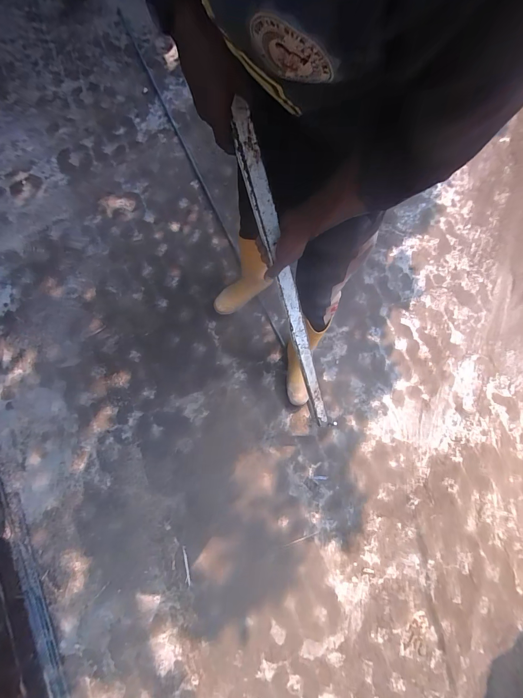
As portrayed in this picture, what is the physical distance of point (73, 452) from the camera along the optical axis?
1.104 metres

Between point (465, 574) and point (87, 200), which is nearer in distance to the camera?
point (465, 574)

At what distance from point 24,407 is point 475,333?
1.655 metres

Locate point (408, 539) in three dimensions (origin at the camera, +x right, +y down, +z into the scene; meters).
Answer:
(0.490, 0.637, 1.061)

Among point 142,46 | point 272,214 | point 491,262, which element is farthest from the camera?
point 142,46

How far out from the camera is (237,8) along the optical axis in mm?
206

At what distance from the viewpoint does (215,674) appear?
971 millimetres

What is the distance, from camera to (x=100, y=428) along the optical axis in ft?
3.687

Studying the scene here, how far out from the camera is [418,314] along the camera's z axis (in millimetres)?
1220

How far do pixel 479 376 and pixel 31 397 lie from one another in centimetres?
161.3

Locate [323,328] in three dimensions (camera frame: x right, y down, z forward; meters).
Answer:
(0.173, -0.056, 0.880)

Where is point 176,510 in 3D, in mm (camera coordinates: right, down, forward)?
(-287, 542, 1067)

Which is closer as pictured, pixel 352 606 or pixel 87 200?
pixel 352 606

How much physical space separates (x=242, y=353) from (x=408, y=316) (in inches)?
25.77

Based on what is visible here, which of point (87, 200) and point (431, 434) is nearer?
point (431, 434)

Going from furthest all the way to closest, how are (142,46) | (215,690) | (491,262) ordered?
(142,46), (491,262), (215,690)

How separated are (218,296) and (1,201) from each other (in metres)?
0.968

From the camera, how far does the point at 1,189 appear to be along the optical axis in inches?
50.22

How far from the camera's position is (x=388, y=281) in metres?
1.249

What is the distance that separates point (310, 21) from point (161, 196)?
1271 millimetres

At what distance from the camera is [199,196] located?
1292 mm

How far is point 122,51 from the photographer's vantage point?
1.375 m

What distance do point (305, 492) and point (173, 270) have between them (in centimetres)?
95.8
